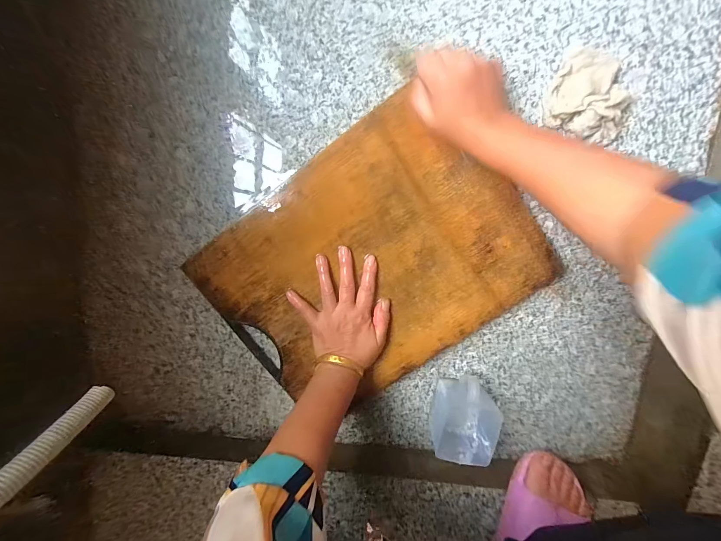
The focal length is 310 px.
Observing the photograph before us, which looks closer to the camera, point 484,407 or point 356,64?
point 356,64

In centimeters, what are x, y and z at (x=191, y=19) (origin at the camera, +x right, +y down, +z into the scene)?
(-20.3, -30.1, 37.5)

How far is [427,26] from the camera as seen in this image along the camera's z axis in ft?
1.192

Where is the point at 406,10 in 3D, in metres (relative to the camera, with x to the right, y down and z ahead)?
(0.053, -0.301, 0.361)

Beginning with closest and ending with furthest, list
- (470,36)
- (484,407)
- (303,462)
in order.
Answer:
1. (303,462)
2. (470,36)
3. (484,407)

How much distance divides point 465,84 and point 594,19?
19.9 centimetres

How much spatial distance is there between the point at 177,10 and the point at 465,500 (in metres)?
0.721

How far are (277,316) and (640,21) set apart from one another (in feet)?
1.817

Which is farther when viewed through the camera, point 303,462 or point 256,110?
point 256,110

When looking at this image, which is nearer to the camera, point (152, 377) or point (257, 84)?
point (257, 84)

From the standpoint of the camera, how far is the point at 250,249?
400 mm

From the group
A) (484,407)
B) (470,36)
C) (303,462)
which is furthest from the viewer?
(484,407)

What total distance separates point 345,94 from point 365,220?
0.154 meters

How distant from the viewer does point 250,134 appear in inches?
15.50

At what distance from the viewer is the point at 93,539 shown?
452 millimetres

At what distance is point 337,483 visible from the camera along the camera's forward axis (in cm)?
43.8

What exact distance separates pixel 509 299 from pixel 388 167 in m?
0.231

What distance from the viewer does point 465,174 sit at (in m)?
0.375

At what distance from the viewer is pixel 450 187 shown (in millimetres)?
380

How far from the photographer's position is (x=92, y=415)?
0.820 ft

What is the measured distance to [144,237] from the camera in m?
0.421

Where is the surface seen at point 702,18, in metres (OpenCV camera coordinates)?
(0.387, -0.284, 0.353)

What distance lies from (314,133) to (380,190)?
11.0cm
